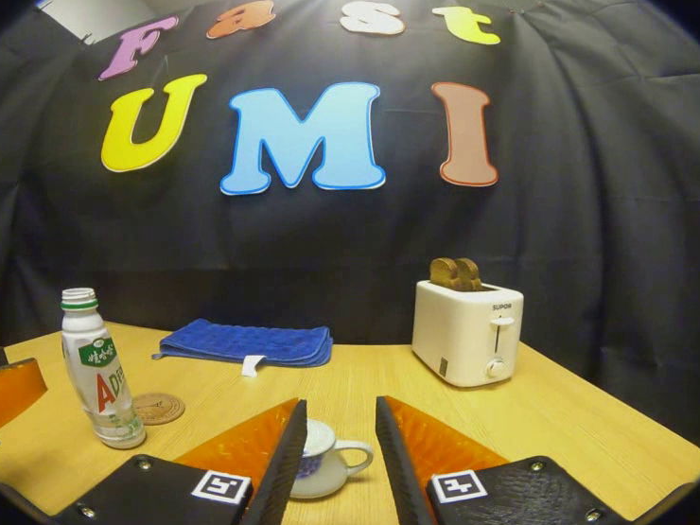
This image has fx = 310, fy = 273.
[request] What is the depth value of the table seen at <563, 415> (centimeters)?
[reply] I'd estimate 25.2 centimeters.
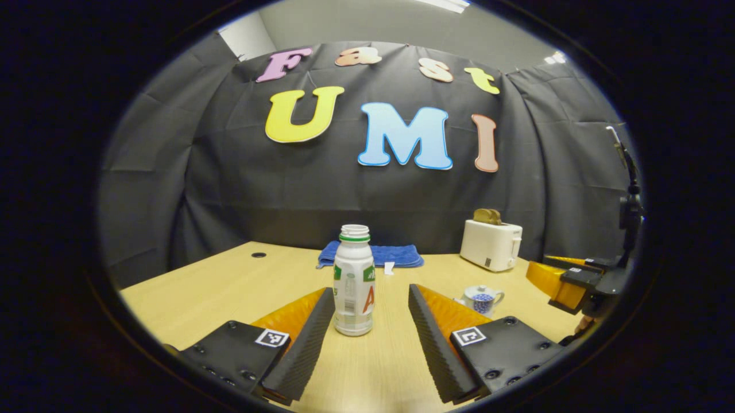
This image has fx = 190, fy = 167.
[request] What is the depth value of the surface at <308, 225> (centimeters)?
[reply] I'd estimate 69.6 centimeters.
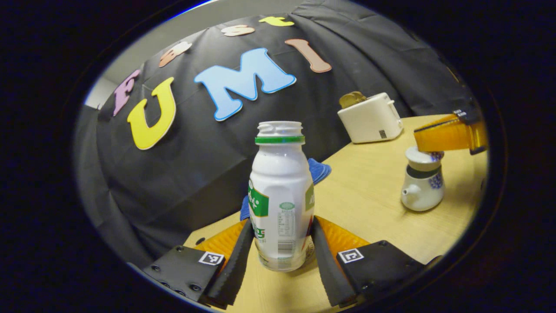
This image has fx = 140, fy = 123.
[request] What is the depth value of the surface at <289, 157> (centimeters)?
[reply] I'd estimate 9.5 centimeters.
